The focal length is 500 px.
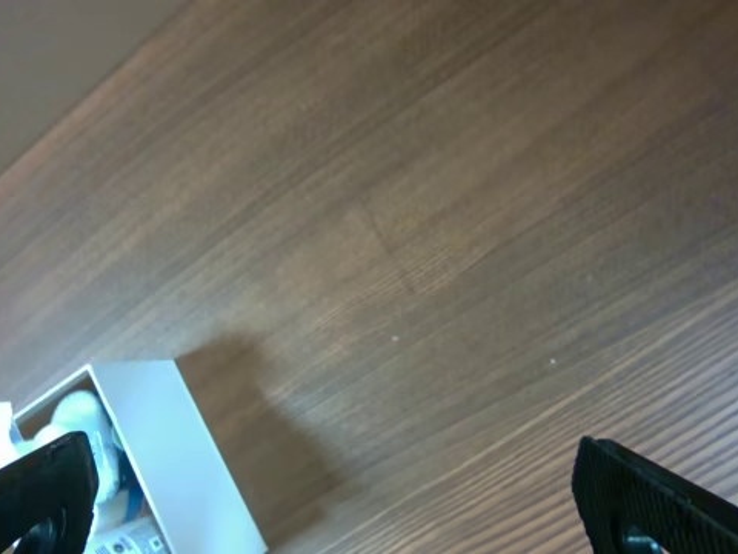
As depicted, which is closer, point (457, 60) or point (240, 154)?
point (457, 60)

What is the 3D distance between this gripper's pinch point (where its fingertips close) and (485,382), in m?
0.31

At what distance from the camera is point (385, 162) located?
428mm

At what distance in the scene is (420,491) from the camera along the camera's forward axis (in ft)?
1.27

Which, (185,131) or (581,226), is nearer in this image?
(581,226)

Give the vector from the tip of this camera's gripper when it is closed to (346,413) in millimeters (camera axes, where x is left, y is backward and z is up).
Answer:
(14, -313, -77)

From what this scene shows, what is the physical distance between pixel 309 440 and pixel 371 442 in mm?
52

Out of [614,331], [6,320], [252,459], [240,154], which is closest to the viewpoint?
[614,331]

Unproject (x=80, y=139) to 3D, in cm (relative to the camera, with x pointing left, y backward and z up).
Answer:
(30.3, -50.8, 14.5)

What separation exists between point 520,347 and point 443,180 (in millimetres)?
146

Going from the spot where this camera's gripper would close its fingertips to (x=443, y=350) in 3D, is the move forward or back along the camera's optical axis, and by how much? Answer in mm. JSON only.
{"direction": "forward", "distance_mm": 302}

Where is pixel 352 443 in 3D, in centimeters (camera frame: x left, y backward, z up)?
(1.3, -40.3, -13.5)

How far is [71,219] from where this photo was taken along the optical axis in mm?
497

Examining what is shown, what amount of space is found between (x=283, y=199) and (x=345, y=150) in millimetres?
70

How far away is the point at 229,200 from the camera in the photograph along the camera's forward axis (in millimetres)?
458

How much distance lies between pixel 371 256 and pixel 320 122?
0.436 feet

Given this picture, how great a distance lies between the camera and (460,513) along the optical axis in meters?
0.38

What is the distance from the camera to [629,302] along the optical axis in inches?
14.64

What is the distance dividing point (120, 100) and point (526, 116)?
0.40 m

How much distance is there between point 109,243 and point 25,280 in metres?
0.11

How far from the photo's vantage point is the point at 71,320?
481 millimetres

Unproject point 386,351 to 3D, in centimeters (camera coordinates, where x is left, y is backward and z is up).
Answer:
(-1.4, -40.7, -6.1)

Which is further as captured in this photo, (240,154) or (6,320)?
(6,320)

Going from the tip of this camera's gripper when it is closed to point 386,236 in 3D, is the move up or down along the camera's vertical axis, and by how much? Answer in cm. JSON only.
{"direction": "up", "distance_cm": 6.9}

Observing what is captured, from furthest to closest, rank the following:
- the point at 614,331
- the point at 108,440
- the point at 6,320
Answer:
the point at 6,320
the point at 614,331
the point at 108,440

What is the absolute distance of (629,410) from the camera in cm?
36.3

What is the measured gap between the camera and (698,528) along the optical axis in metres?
0.07
